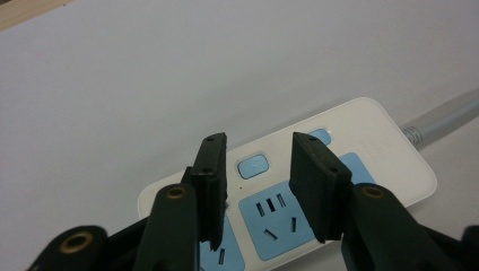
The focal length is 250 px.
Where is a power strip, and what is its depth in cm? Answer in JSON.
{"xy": [268, 237], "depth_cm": 13.2}
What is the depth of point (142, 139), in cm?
19.9
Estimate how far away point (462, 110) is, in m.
0.182
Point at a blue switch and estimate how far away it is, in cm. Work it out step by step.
Position in the image: (252, 166)
Edges: (239, 172), (266, 160)
Size in pixels = √((266 − 239)² + (172 − 160)²) = 30 px
Actual size ≈ 1.8 cm
Depth = focal length × actual size / size in pixels = 250 × 1.8 / 30 = 15.0 cm
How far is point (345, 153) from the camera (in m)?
0.148
